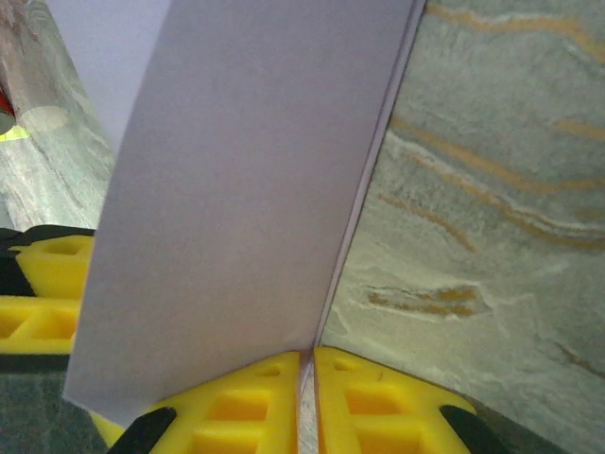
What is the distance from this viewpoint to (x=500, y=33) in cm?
4.6

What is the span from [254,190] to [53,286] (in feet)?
0.243

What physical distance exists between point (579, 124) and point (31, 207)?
45.6 centimetres

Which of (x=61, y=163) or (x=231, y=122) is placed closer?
(x=231, y=122)

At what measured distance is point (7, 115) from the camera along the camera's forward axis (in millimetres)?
273

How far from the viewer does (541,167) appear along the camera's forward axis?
0.048m

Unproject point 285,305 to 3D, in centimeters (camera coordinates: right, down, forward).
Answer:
(-0.4, 1.7, 8.2)

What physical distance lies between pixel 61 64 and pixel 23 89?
9.7 centimetres

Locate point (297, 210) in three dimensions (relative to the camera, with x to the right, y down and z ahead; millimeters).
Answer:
(-1, -3, 71)

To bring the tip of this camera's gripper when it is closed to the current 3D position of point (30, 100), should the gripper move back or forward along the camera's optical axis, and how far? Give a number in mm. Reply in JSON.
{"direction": "forward", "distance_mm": 138}

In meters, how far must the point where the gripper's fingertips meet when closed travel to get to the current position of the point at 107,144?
0.129

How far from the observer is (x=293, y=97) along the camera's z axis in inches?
2.38

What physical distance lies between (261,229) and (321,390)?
0.107 feet

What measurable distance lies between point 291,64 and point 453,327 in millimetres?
52

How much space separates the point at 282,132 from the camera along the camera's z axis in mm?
63

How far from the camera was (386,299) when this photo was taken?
0.242ft

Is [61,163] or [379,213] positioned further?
[61,163]

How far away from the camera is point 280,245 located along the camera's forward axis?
0.074 m

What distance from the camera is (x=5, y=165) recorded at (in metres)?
0.413

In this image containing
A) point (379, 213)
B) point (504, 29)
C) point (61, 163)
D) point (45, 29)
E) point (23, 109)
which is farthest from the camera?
point (23, 109)

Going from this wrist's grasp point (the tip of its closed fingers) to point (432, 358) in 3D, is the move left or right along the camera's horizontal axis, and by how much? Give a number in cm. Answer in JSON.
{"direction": "right", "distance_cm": 2.4}

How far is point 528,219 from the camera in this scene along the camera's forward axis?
51mm

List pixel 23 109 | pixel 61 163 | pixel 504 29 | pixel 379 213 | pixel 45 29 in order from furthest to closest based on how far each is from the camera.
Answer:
pixel 23 109 > pixel 61 163 > pixel 45 29 > pixel 379 213 > pixel 504 29

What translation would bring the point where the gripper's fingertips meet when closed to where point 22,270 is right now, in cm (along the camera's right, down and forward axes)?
(-7.8, -2.4, 0.7)

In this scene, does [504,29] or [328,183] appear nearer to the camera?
[504,29]

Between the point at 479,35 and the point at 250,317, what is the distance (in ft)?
0.209

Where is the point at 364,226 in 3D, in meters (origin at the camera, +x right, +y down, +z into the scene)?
(0.012, 0.000, 0.072)
